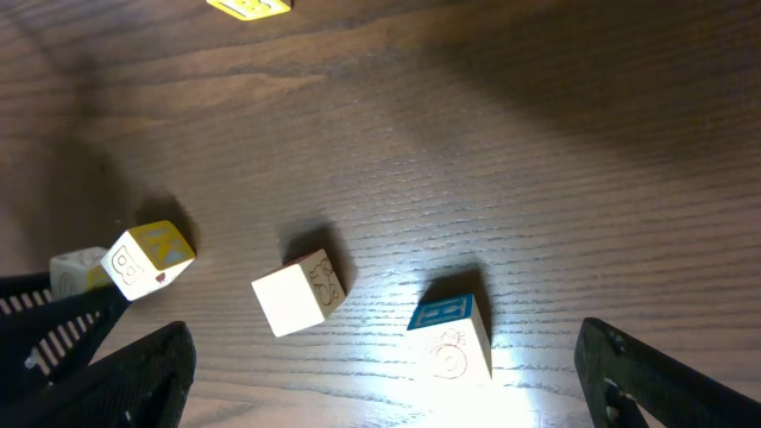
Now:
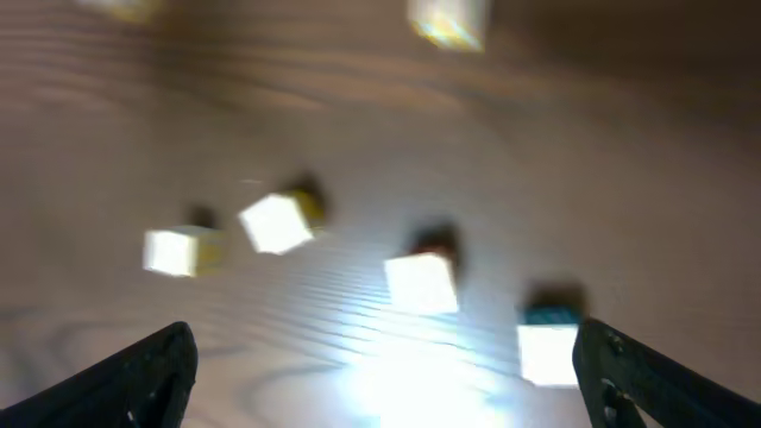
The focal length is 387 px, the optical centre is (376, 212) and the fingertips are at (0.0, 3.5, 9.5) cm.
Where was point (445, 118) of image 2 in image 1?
[287, 104]
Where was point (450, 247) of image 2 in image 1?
[328, 250]
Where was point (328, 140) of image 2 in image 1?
[175, 158]
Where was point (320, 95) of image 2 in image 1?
[155, 110]
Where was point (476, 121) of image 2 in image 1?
[319, 101]
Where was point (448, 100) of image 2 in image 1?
[285, 82]
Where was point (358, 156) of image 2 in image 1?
[208, 168]
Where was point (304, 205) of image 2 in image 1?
[154, 239]
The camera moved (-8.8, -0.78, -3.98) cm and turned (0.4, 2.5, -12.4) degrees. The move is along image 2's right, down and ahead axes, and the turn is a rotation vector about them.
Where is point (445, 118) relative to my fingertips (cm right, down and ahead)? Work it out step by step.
Match in image 1: (287, 104)
Lens distortion: small
Without the rotation = (287, 104) rotated by (-0.4, -2.5, 12.4) degrees = (295, 87)
Parallax in x = 295 - 445 = -150 px
Pixels from centre = 295 - 376 = -81 px
Depth = (focal length * move right - pixels from centre * move ahead) / parallax = (387 * (-8.8) - (-81) * (-3.98)) / (-150) = (-3405.6 - 322.38) / (-150) = -3727.98 / (-150) = 24.9 cm
Right of the camera = (x - centre x) * depth / focal length = (445 - 376) * 24.9 / 387 = 4.4 cm
Down from the camera = (y - centre y) * depth / focal length = (118 - 212) * 24.9 / 387 = -6.0 cm
From the fingertips = (right, down, depth) - fingertips = (4.4, -6.0, 24.9) - (0.0, 3.5, 9.5) = (4.4, -9.5, 15.4) cm
Between the fingers? no
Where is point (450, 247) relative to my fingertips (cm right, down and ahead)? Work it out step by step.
Match in image 1: (328, 250)
Lens distortion: small
Without the rotation = (328, 250) rotated by (-0.4, -2.5, 12.4) degrees = (303, 240)
Parallax in x = 303 - 450 = -147 px
Pixels from centre = 303 - 376 = -73 px
Depth = (focal length * move right - pixels from centre * move ahead) / parallax = (387 * (-8.8) - (-73) * (-3.98)) / (-147) = (-3405.6 - 290.54) / (-147) = -3696.14 / (-147) = 25.1 cm
Right of the camera = (x - centre x) * depth / focal length = (450 - 376) * 25.1 / 387 = 4.8 cm
Down from the camera = (y - centre y) * depth / focal length = (247 - 212) * 25.1 / 387 = 2.3 cm
From the fingertips = (right, down, depth) - fingertips = (4.8, 2.3, 25.1) - (0.0, 3.5, 9.5) = (4.8, -1.2, 15.6) cm
Between the fingers? no
